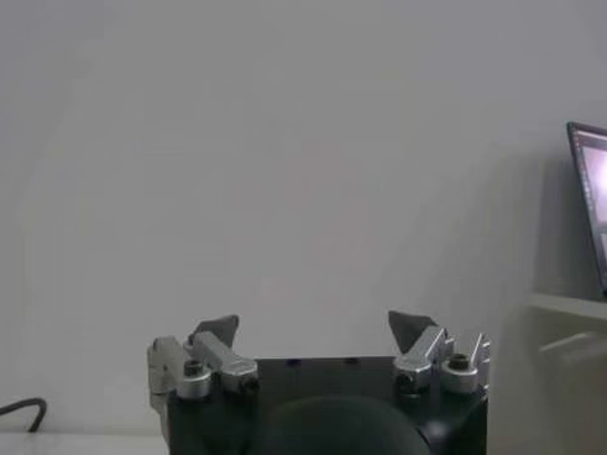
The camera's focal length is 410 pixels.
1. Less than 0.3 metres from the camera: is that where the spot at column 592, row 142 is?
No
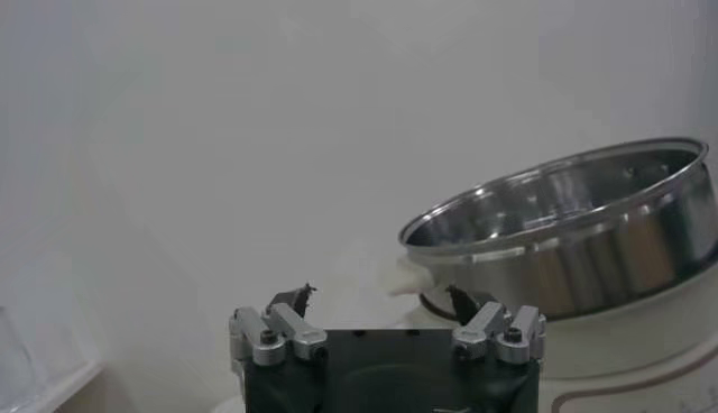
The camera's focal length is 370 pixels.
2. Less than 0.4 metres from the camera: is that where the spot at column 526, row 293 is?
Yes
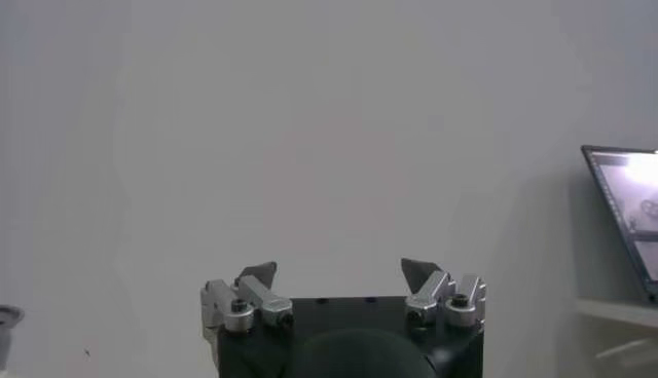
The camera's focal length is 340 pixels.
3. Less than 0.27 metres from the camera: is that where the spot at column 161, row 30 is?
No
